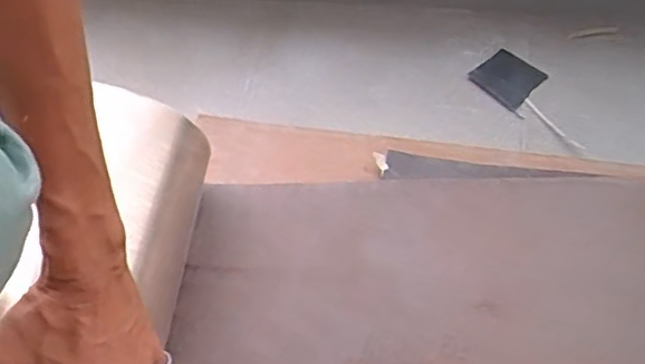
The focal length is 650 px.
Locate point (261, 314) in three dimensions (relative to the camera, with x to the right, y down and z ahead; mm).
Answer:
(-53, 115, 568)

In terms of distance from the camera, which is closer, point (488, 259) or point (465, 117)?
point (488, 259)

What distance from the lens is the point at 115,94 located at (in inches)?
21.02

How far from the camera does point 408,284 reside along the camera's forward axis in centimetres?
56.0

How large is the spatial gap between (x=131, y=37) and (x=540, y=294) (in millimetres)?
538

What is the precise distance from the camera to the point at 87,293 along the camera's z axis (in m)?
0.41

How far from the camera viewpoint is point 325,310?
562 millimetres

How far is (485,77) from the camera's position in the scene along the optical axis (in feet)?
2.37

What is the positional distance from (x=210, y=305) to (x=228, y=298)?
0.055ft

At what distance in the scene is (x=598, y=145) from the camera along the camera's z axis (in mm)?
665

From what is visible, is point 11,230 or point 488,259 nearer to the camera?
point 11,230

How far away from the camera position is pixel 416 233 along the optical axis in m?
0.58

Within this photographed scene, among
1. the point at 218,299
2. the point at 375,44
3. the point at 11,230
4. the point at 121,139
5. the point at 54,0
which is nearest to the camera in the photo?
the point at 11,230

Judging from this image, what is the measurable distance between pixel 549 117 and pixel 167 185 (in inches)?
15.90

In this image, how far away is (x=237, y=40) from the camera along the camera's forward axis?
775 millimetres

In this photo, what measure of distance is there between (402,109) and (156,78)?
0.28 meters

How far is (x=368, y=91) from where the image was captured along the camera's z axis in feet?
2.37

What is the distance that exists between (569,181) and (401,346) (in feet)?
0.74

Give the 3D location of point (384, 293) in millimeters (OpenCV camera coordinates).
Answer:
(53, 95, 560)

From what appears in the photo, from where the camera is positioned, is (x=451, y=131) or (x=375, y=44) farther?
(x=375, y=44)

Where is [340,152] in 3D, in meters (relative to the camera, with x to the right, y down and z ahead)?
(0.019, -0.030, 0.666)

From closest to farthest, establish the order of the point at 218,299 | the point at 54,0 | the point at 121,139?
1. the point at 54,0
2. the point at 121,139
3. the point at 218,299

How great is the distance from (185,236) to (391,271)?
18.0 cm
